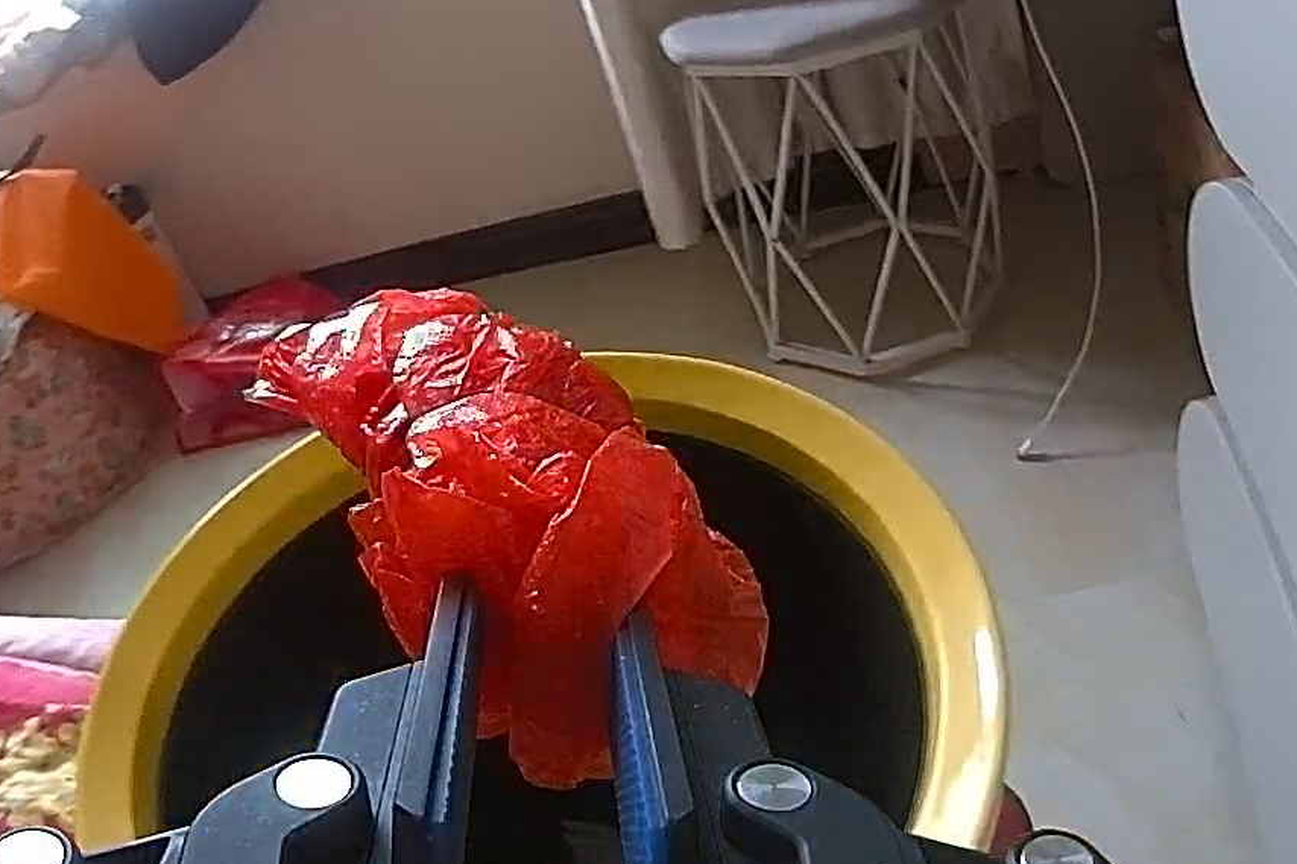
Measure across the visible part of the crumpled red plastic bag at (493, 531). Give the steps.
Physical size: about 4.6 cm
Endpoints: (381, 611), (643, 426)
Size in pixels = sqrt((643 - 381)^2 + (611 - 426)^2) = 321 px
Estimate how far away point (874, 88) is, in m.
1.020
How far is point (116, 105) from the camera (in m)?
1.539
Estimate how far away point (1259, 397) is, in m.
0.463
